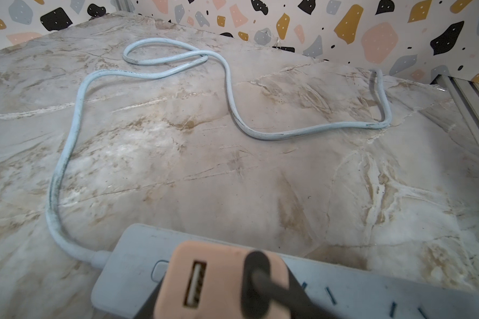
If the gripper moved sideways into the grey power strip near (136, 250), which side of the gripper, left or right, would lead into the contact, as the camera sees it?
Answer:
left
For an arm entering from the left edge of the camera's view, which of the grey power strip near (136, 250) or the pink charger near (214, 265) is first in line?
Answer:
the grey power strip
